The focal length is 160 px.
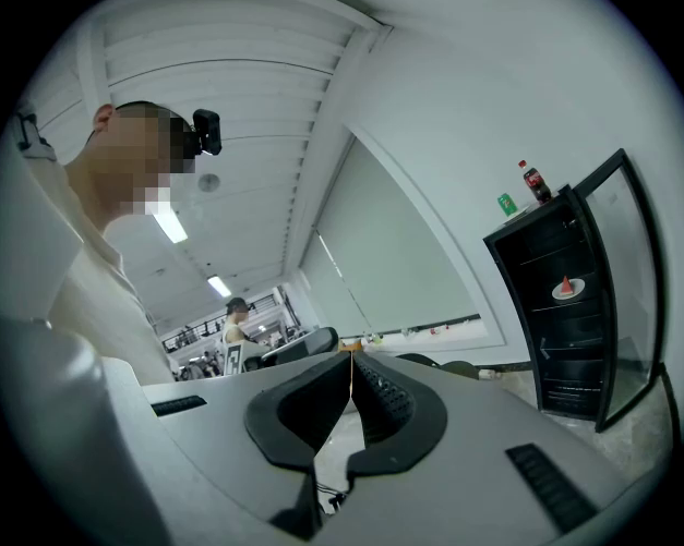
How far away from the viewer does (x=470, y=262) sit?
88.1cm

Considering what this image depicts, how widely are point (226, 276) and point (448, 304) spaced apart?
3890 millimetres

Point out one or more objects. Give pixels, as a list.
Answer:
- plate (559, 292)

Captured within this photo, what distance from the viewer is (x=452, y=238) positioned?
3.052ft

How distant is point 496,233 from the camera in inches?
18.20

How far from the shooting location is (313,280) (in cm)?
362.8

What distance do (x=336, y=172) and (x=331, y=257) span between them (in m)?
1.294

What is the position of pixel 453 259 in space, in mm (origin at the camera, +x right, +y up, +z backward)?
(738, 88, -964)

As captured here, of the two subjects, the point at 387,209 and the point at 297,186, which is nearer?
the point at 387,209

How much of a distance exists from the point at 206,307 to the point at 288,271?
2.298m

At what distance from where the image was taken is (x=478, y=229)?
780 mm

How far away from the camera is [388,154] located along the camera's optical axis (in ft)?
3.516

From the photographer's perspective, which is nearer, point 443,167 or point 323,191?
point 443,167

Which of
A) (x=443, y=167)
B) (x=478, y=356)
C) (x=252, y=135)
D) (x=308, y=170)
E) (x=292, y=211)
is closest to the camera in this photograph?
(x=443, y=167)

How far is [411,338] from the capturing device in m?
1.675

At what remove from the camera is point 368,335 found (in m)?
2.532

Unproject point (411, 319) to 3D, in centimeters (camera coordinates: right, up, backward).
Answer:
(77.9, -52.8, -171.9)

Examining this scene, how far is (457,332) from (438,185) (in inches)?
47.01
